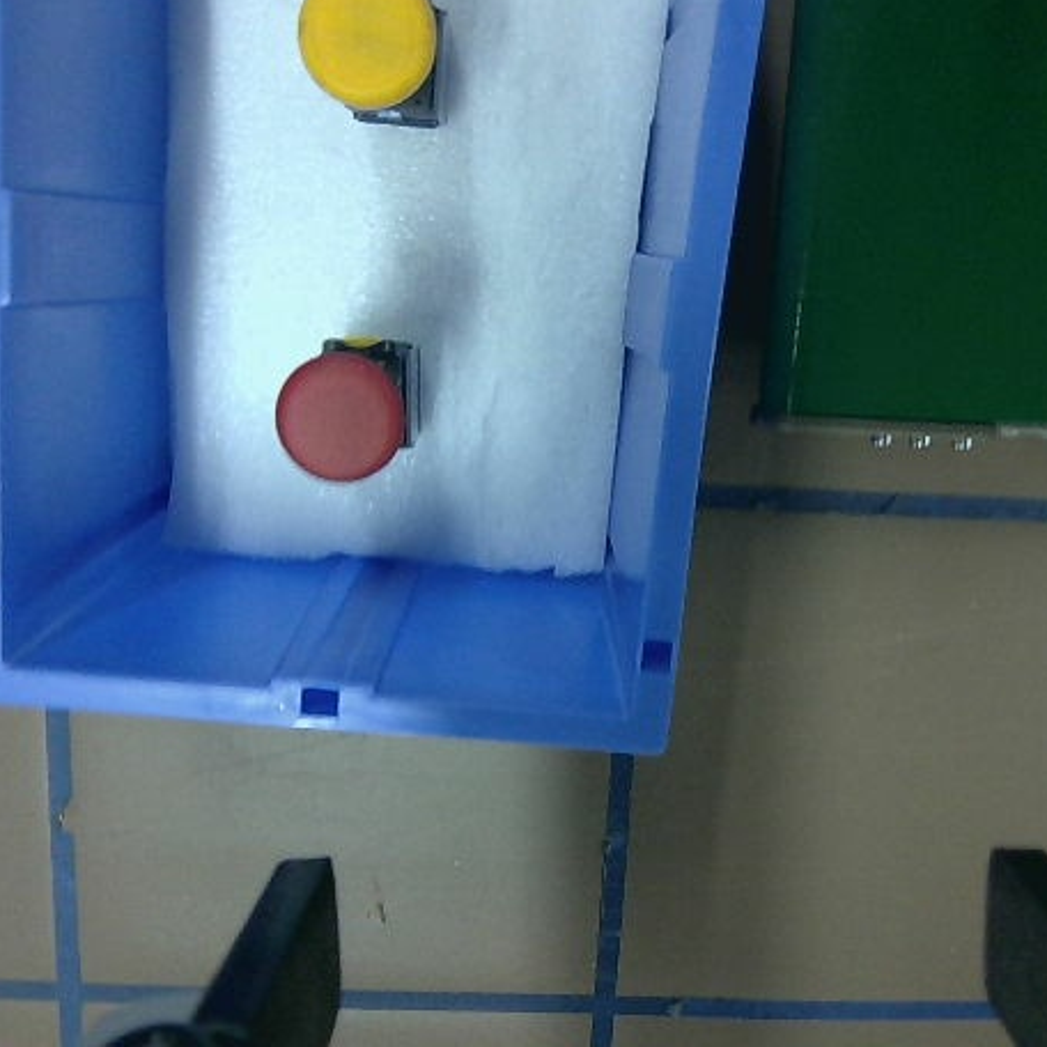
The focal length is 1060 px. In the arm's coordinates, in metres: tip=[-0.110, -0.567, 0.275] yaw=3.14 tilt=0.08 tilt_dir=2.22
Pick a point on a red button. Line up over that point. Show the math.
Red button: pixel (343, 414)
Going straight down, the gripper lands at: (578, 539)
Error right in the image ≈ -0.072 m
Error up in the image ≈ 0.057 m
Image right, in the arm's axes = (cos(yaw), sin(yaw)) = (cos(3.14), sin(3.14)) = (-1.000, 0.002)
Image up, in the arm's axes = (-sin(yaw), cos(yaw)) = (-0.002, -1.000)
Move = error right × image right + error up × image up = -0.072 × (-1.000, 0.002) + 0.057 × (-0.002, -1.000) = (0.072, -0.057) m
Target = tip + move = (-0.110, -0.567) + (0.072, -0.057) = (-0.038, -0.624) m
Length of the move = √(0.072² + (-0.057)²) = 0.092 m
Lined up before moving (within 0.02 m)? 0.092 ≥ 0.02, so no
